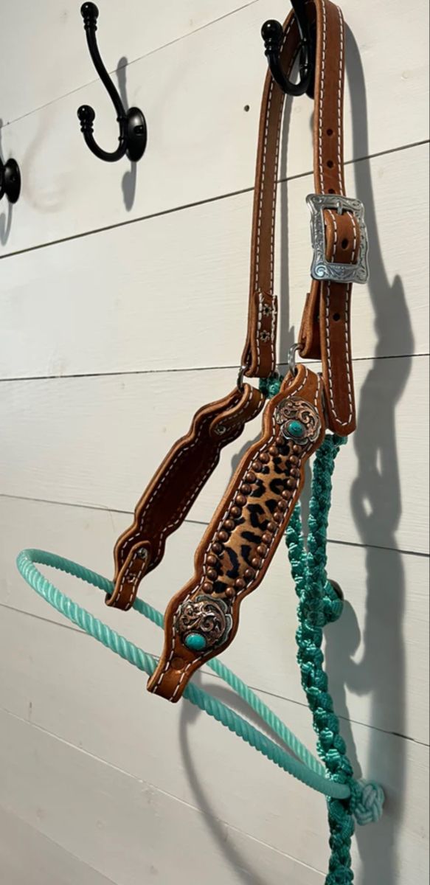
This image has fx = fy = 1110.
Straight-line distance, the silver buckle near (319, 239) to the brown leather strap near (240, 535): 186 millimetres.
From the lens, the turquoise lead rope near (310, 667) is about 730 millimetres away.
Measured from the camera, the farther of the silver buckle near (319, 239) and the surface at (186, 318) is the surface at (186, 318).
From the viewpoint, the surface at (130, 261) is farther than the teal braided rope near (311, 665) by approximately 177 millimetres.
